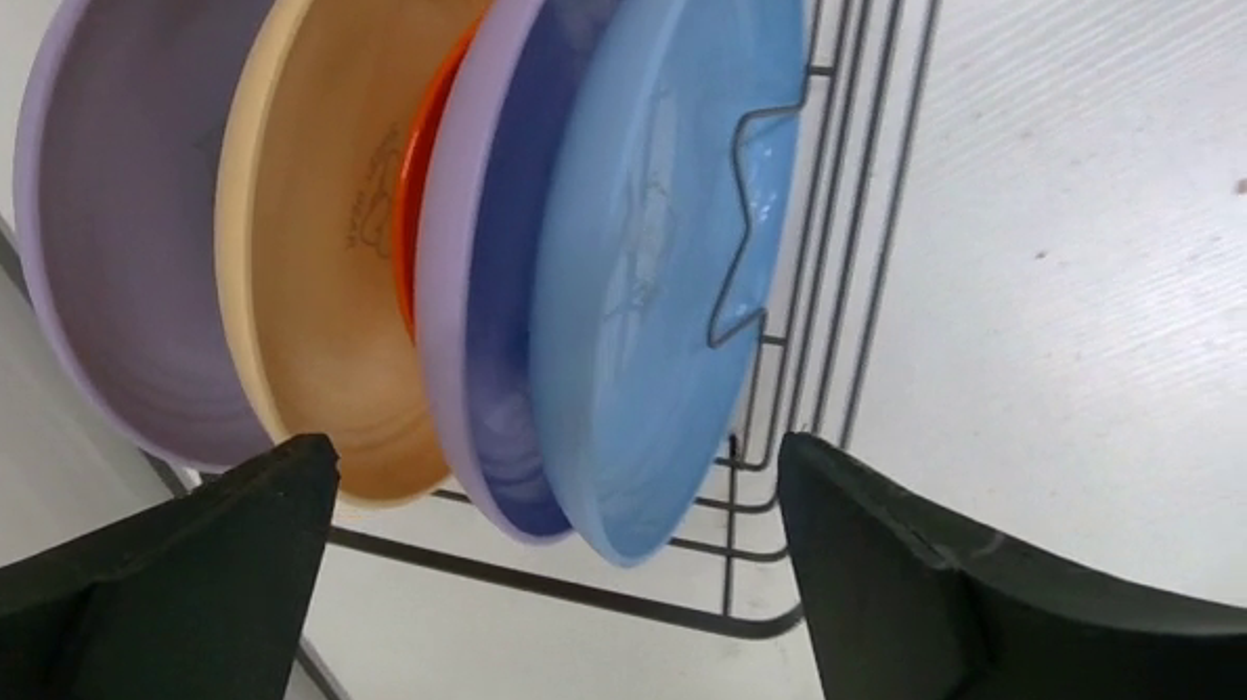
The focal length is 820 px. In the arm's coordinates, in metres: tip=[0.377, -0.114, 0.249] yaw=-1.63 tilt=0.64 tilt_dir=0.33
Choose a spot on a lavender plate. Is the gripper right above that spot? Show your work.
Lavender plate: pixel (476, 286)
Spot straight below the gripper: (593, 395)
Error right in the image ≈ -0.026 m
Error up in the image ≈ 0.022 m
Image right, in the arm's axes = (cos(yaw), sin(yaw)) = (cos(-1.63), sin(-1.63)) = (-0.059, -0.998)
Image up, in the arm's axes = (-sin(yaw), cos(yaw)) = (0.998, -0.059)
Move = error right × image right + error up × image up = -0.026 × (-0.059, -0.998) + 0.022 × (0.998, -0.059) = (0.023, 0.025) m
Goal = tip + move = (0.377, -0.114) + (0.023, 0.025) = (0.400, -0.089) m
Distance to move = √(0.023² + 0.025²) = 0.034 m
Lined up (within 0.02 m)? 0.034 ≥ 0.02, so no
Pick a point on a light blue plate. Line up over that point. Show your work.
Light blue plate: pixel (671, 223)
Spot straight below the gripper: (593, 395)
Error right in the image ≈ -0.001 m
Error up in the image ≈ 0.024 m
Image right, in the arm's axes = (cos(yaw), sin(yaw)) = (cos(-1.63), sin(-1.63)) = (-0.059, -0.998)
Image up, in the arm's axes = (-sin(yaw), cos(yaw)) = (0.998, -0.059)
Move = error right × image right + error up × image up = -0.001 × (-0.059, -0.998) + 0.024 × (0.998, -0.059) = (0.024, 0.000) m
Goal = tip + move = (0.377, -0.114) + (0.024, 0.000) = (0.401, -0.114) m
Distance to move = √(0.024² + 0.000²) = 0.024 m
Already lined up (within 0.02 m)? 0.024 ≥ 0.02, so no
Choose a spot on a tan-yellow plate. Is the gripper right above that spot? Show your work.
Tan-yellow plate: pixel (325, 202)
Spot straight below the gripper: (593, 395)
Error right in the image ≈ -0.091 m
Error up in the image ≈ 0.034 m
Image right, in the arm's axes = (cos(yaw), sin(yaw)) = (cos(-1.63), sin(-1.63)) = (-0.059, -0.998)
Image up, in the arm's axes = (-sin(yaw), cos(yaw)) = (0.998, -0.059)
Move = error right × image right + error up × image up = -0.091 × (-0.059, -0.998) + 0.034 × (0.998, -0.059) = (0.039, 0.089) m
Goal = tip + move = (0.377, -0.114) + (0.039, 0.089) = (0.416, -0.025) m
Distance to move = √(0.039² + 0.089²) = 0.097 m
Lined up (within 0.02 m)? 0.097 ≥ 0.02, so no
